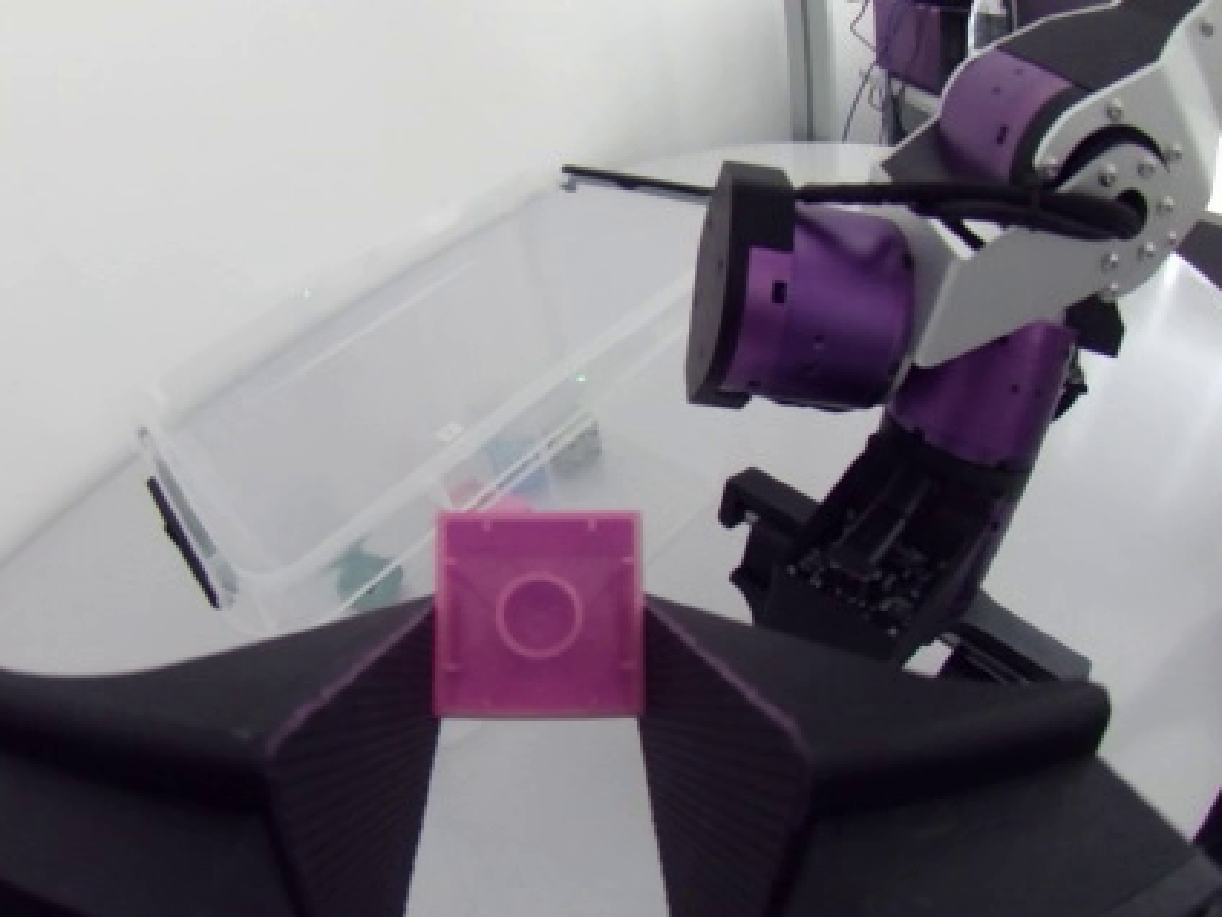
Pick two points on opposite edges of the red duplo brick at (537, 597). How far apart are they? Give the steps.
Physical size ~ 3.2 cm
Endpoints: (537, 511), (537, 716)
Size in pixels = 716 - 511 = 205 px
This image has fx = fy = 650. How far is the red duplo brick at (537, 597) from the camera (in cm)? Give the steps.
Depth = focal length * physical size / size in pixels = 650 * 3.2 / 205 = 10.1 cm
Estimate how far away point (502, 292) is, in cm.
40.9
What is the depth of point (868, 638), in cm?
15.9
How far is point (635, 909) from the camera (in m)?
0.225
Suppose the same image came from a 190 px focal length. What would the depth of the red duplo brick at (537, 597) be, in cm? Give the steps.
Depth = focal length * physical size / size in pixels = 190 * 3.2 / 205 = 3.0 cm
